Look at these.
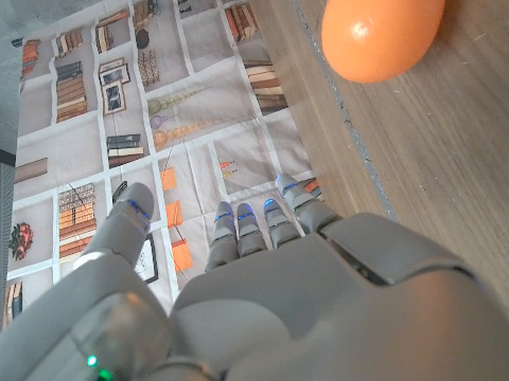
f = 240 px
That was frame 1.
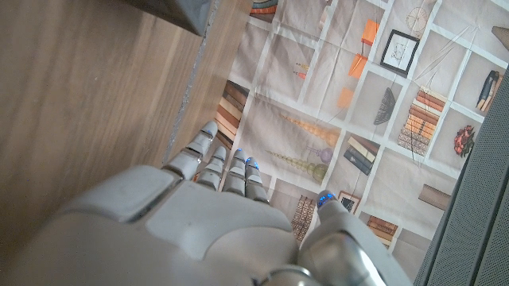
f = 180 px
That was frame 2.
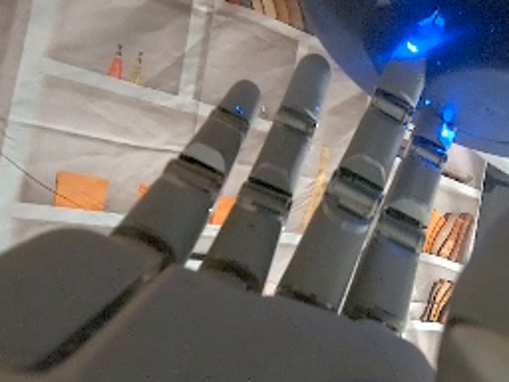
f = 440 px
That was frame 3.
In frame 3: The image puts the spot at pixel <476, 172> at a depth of 0.943 meters.
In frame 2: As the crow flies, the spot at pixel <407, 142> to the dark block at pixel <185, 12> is 0.711 meters.
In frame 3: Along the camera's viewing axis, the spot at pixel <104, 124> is 0.626 meters out.
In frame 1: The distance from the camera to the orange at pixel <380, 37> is 0.155 meters.
